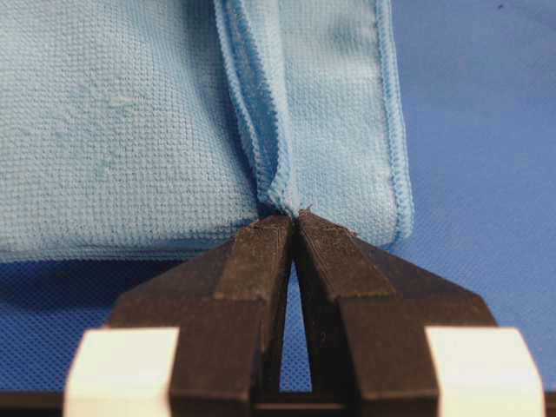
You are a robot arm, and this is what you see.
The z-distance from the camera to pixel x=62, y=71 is 180 millimeters.
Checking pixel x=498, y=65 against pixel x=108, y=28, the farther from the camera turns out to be pixel x=498, y=65.
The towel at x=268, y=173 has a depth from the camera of 168 millimeters.
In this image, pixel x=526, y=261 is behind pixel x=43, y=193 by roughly 32 millimeters.
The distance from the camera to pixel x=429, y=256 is 199 millimeters.
